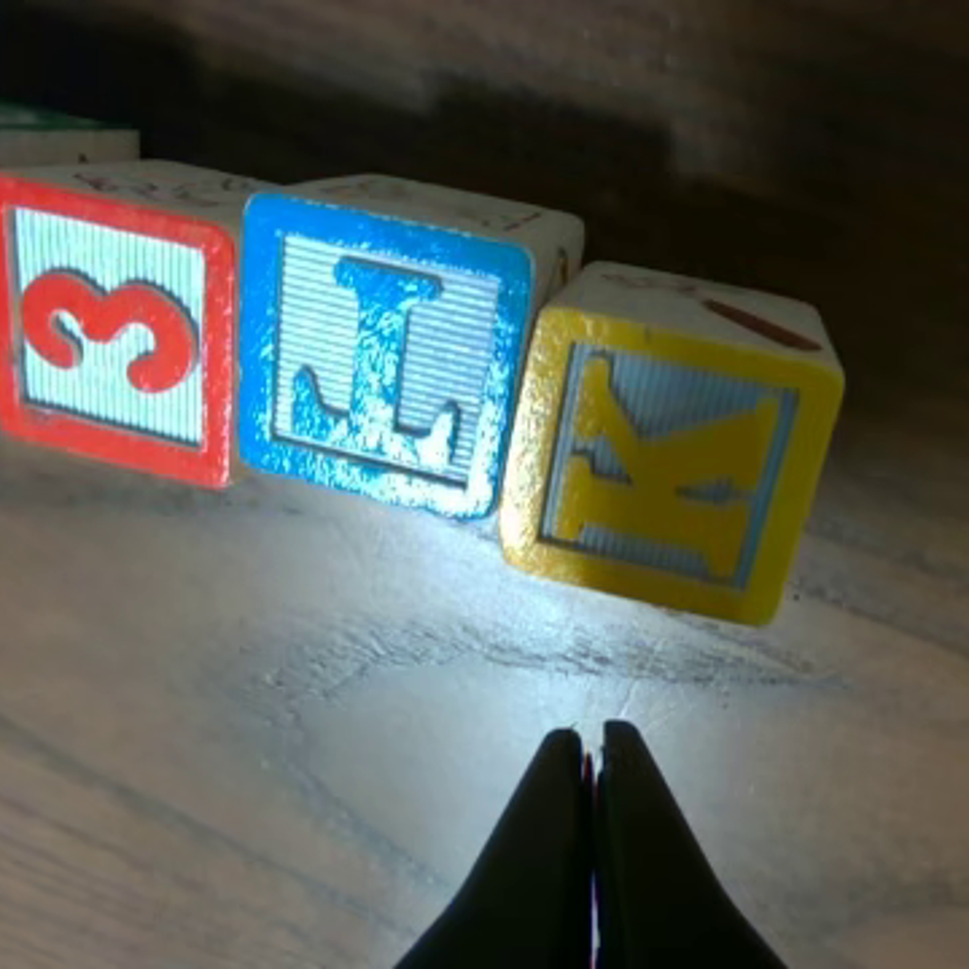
Question: If the small blue wooden letter block near (402, 270) and the yellow block near (658, 520) traded places in a tray, with the small blue wooden letter block near (402, 270) moving to where the yellow block near (658, 520) is, which way in the image would the small blue wooden letter block near (402, 270) move, right or left?
Answer: right

Question: If a cover slid in from the right edge of the image, would the yellow block near (658, 520) be hidden after or before the small blue wooden letter block near (402, 270)?
Answer: before

